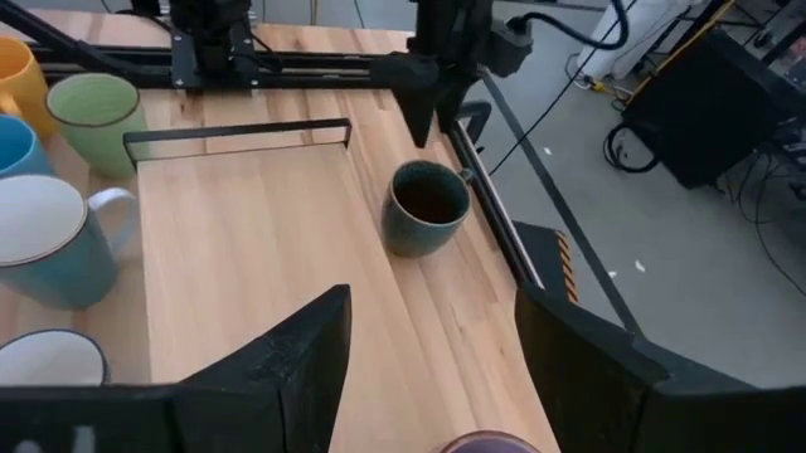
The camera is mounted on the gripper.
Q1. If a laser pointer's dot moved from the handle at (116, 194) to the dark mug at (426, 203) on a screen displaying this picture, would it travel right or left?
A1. Right.

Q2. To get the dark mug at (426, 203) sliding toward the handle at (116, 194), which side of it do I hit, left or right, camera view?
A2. Right.

